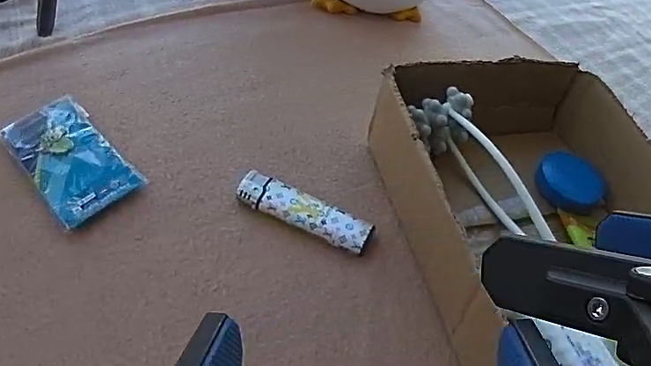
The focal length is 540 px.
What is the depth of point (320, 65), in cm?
41.9
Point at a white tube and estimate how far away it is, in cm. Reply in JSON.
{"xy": [535, 214], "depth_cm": 28.8}
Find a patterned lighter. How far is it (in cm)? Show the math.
Pixel: (266, 194)
Endpoints: (240, 182), (368, 240)
Size in pixels = √((368 − 240)² + (240 − 182)²) = 141 px
Actual size ≈ 8.2 cm
Distance from the camera = focal length × actual size ÷ size in pixels = 540 × 8.2 ÷ 141 = 31.4 cm
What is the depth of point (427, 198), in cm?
27.8
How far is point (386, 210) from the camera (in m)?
0.33
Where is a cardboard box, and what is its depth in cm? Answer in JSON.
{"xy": [535, 107], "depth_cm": 39.2}
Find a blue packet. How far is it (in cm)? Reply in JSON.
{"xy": [70, 163], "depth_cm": 30.0}
